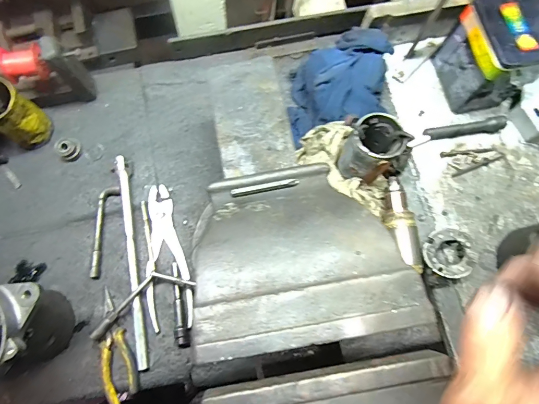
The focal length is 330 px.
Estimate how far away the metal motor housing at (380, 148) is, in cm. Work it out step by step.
Opposite edges: (339, 152), (410, 151)
Real size ≈ 10.9 cm
Size in pixels = sqrt((410 - 339)^2 + (152 - 151)^2) = 71 px
Depth = focal length * real size / size in pixels = 330 * 10.9 / 71 = 50.7 cm
